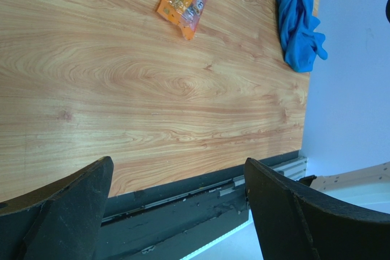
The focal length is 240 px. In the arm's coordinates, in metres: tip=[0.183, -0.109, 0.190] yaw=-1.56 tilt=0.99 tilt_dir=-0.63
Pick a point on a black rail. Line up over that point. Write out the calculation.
Black rail: at (189, 189)
Where the gripper would land: (76, 130)
Offset right in the image ~ 0.209 m
Offset up in the image ~ -0.133 m
Image right, in the arm's axes = (cos(yaw), sin(yaw)) = (cos(-1.56), sin(-1.56)) = (0.011, -1.000)
Image up, in the arm's axes = (-sin(yaw), cos(yaw)) = (1.000, 0.011)
Move = offset right * image right + offset up * image up = 0.209 * (0.011, -1.000) + (-0.133) * (1.000, 0.011) = (-0.131, -0.210) m
Goal = tip + move = (0.183, -0.109) + (-0.131, -0.210) = (0.052, -0.319) m
Length of the move = sqrt((-0.131)**2 + (-0.210)**2) = 0.248 m
Lined up already (within 0.02 m)? 0.248 >= 0.02, so no
